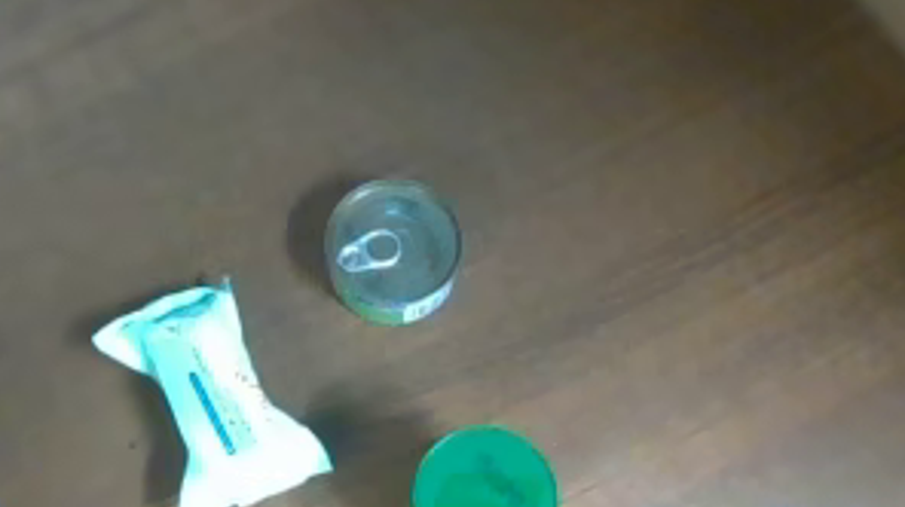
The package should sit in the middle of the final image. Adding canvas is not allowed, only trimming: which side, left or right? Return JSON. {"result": "right"}
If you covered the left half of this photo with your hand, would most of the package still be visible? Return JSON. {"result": "no"}
